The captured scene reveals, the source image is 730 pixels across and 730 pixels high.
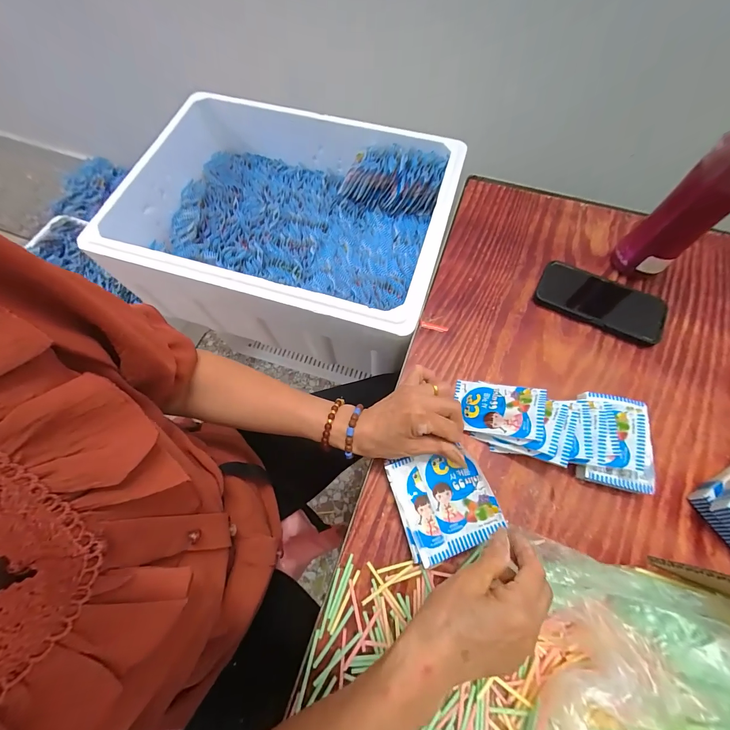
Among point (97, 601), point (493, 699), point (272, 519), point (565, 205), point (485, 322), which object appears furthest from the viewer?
point (565, 205)

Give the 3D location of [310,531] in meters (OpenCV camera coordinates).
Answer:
(-0.120, 0.364, 0.709)

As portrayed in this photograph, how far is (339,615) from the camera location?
1.096 ft

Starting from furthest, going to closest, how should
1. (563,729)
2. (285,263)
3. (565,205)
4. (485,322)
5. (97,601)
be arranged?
(285,263) → (565,205) → (485,322) → (563,729) → (97,601)

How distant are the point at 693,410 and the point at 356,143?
69.2cm

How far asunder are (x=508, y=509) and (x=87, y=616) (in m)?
0.369

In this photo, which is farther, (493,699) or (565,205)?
(565,205)

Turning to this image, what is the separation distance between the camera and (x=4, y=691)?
0.137 meters

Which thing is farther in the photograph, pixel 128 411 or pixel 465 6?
pixel 465 6

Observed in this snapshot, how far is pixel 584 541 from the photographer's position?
35.3 centimetres

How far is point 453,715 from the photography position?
0.971ft

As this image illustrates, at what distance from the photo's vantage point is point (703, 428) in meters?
0.400

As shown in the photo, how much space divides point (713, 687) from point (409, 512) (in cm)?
25.4

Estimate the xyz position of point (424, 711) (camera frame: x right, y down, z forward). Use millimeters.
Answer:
(41, 244, 228)

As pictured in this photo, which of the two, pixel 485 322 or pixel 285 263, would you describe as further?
pixel 285 263

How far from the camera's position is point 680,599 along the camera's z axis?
10.38 inches

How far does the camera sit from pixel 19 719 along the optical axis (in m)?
0.141

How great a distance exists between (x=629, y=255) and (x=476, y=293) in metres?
0.222

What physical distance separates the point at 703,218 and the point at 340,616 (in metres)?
0.620

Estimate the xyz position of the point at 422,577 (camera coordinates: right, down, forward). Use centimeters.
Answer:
(6.1, 22.5, 34.3)

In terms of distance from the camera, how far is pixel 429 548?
33.5 centimetres

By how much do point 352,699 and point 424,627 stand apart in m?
0.069

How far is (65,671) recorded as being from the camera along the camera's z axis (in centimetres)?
15.7
